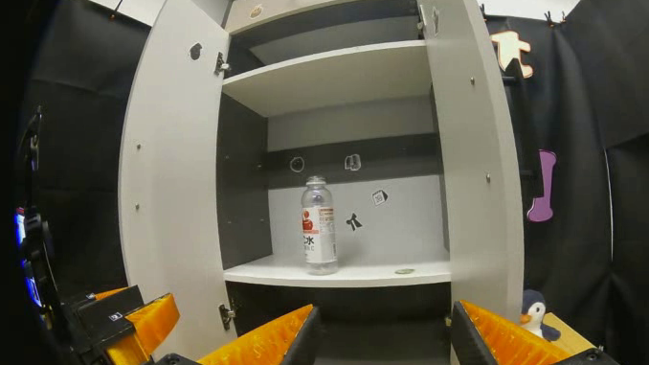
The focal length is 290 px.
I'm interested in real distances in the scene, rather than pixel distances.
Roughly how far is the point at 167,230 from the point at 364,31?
639 mm

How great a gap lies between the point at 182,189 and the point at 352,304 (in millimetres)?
528

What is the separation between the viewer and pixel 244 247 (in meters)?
0.672

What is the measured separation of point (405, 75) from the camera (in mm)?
558

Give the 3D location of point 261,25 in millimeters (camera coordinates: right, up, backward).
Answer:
(-169, 422, -568)

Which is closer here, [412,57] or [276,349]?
[276,349]

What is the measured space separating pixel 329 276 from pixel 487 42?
47.7cm

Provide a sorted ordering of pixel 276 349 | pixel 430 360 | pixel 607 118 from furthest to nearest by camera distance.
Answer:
pixel 607 118 > pixel 430 360 > pixel 276 349

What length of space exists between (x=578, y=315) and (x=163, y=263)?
4.376 feet

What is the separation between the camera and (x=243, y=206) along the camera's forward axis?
0.689 metres

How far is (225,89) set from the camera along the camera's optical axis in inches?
23.90

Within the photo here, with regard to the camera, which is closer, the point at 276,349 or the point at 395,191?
the point at 276,349

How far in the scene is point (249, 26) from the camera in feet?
1.859

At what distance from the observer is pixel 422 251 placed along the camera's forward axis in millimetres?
657

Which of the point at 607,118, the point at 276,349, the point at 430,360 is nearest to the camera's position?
the point at 276,349

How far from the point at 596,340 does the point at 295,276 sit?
1283mm

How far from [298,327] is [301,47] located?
2.455 ft

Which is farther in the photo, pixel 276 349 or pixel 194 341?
pixel 194 341

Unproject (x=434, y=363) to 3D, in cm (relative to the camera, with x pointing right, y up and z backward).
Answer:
(18.4, -37.2, -39.7)

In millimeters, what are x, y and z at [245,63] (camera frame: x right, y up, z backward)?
(-223, 356, -680)

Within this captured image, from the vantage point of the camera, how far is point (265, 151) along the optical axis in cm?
80.6

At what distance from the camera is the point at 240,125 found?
68.7 centimetres

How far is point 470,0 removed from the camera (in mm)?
178
